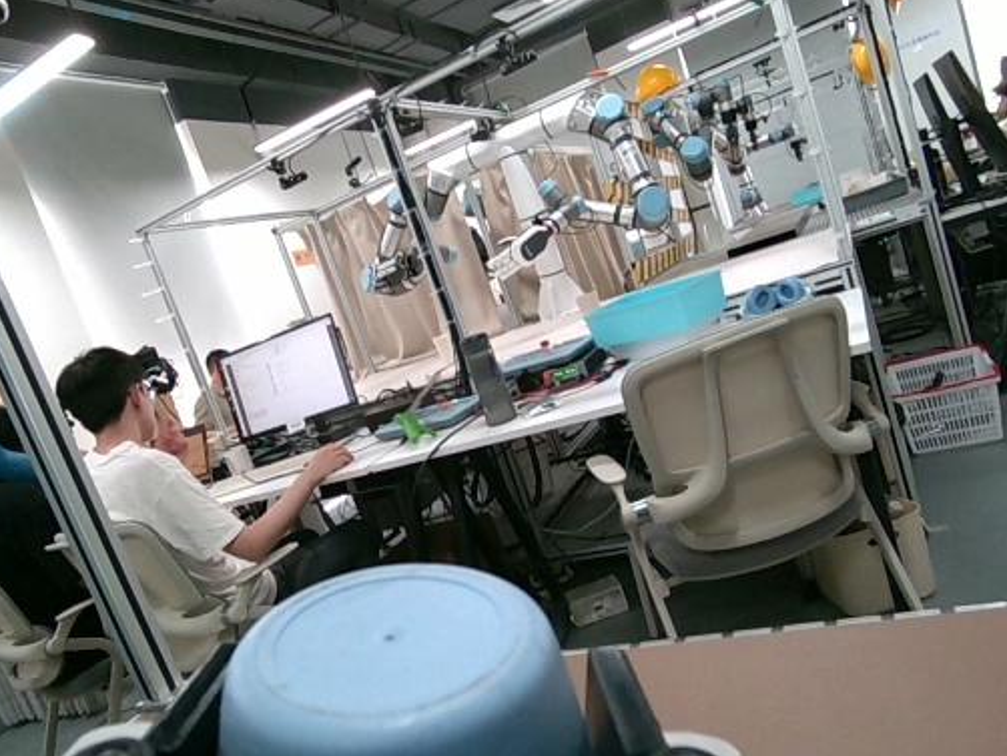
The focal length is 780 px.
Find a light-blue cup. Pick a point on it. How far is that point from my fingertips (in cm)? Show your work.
Where the fingertips would meet: at (420, 707), depth ≈ 16.4 cm
Light-blue cup: at (404, 740), depth ≈ 10.5 cm
Forward = object depth - fingertip depth = 10.5 - 16.4 = -5.9 cm
Right of the fingertips ≈ 0.2 cm
Down from the fingertips ≈ -1.8 cm
Total distance = √(forward² + right² + down²) = √((-5.9)² + 0.2² + (-1.8)²) = 6.2 cm
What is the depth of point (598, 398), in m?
1.786
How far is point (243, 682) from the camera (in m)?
0.120
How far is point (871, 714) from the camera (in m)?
0.473
